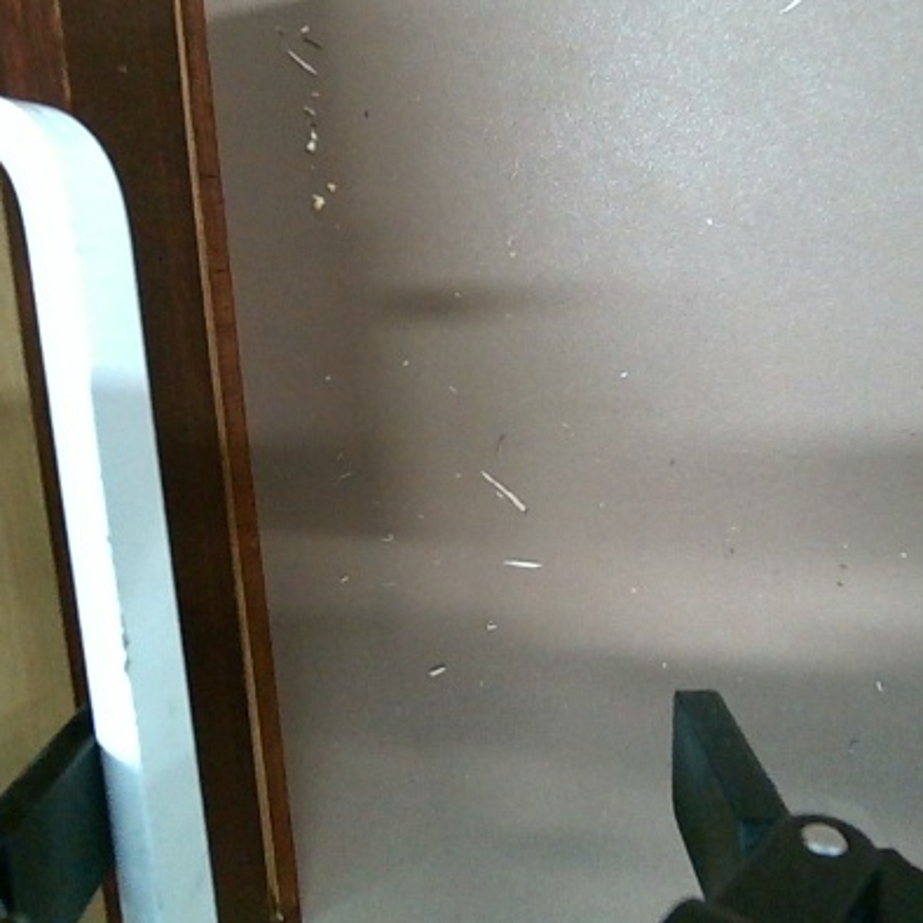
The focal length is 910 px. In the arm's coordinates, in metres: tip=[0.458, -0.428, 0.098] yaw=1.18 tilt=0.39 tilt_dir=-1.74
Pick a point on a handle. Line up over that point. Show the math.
Handle: at (57, 165)
Spot straight below the gripper: (571, 535)
Offset right in the picture ≈ -0.033 m
Offset up in the picture ≈ 0.099 m
Picture right, in the arm's axes = (cos(yaw), sin(yaw)) = (cos(1.18), sin(1.18)) = (0.381, 0.925)
Picture up, in the arm's axes = (-sin(yaw), cos(yaw)) = (-0.925, 0.381)
Move = offset right · picture right + offset up · picture up = -0.033 · (0.381, 0.925) + 0.099 · (-0.925, 0.381) = (-0.104, 0.007) m
Target = tip + move = (0.458, -0.428) + (-0.104, 0.007) = (0.354, -0.421) m
Distance to move = √((-0.104)² + 0.007²) = 0.104 m
Lined up before moving (within 0.02 m)? 0.104 ≥ 0.02, so no
